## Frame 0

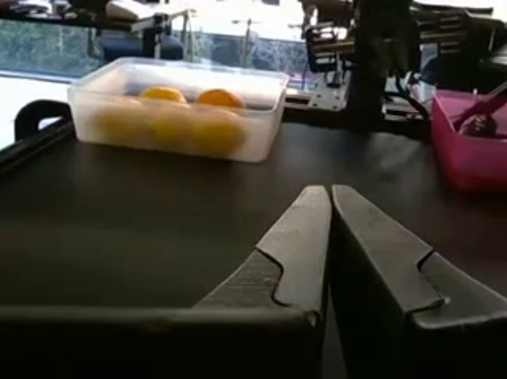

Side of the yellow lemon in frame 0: left.
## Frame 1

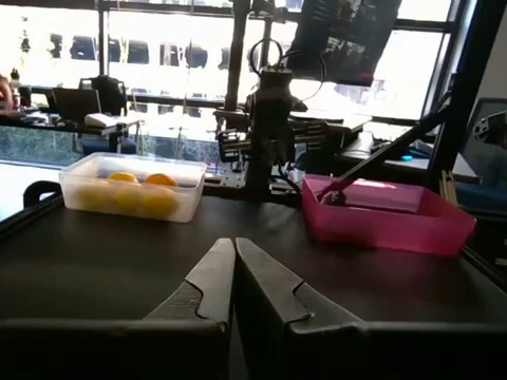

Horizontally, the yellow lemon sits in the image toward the left.
